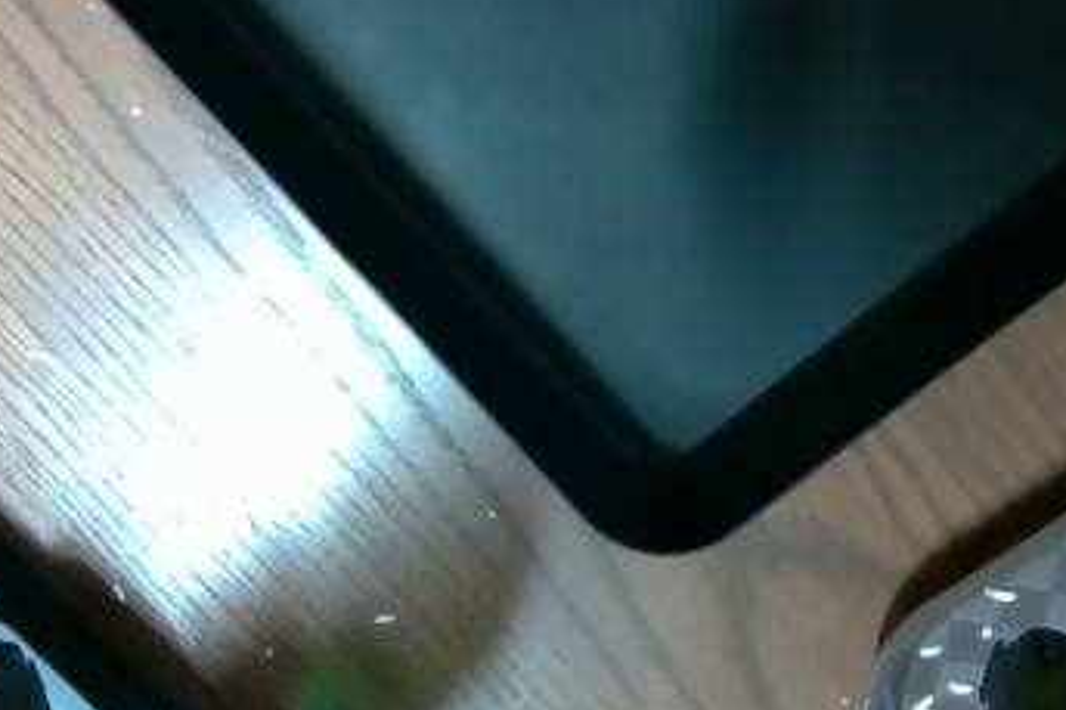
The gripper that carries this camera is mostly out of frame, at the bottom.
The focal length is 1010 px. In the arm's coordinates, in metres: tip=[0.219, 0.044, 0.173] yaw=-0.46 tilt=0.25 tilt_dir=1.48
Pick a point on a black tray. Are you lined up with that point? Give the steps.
Black tray: at (717, 66)
Where the gripper would land: (567, 314)
Offset right in the picture ≈ 0.036 m
Offset up in the picture ≈ 0.066 m
Picture right, in the arm's axes = (cos(yaw), sin(yaw)) = (cos(-0.46), sin(-0.46)) = (0.896, -0.444)
Picture up, in the arm's axes = (-sin(yaw), cos(yaw)) = (0.444, 0.896)
Move = offset right * picture right + offset up * picture up = 0.036 * (0.896, -0.444) + 0.066 * (0.444, 0.896) = (0.062, 0.043) m
New position = tip + move = (0.219, 0.044) + (0.062, 0.043) = (0.281, 0.087) m
Distance to move = sqrt(0.062^2 + 0.043^2) = 0.075 m
Lined up (within 0.02 m)? 0.075 >= 0.02, so no
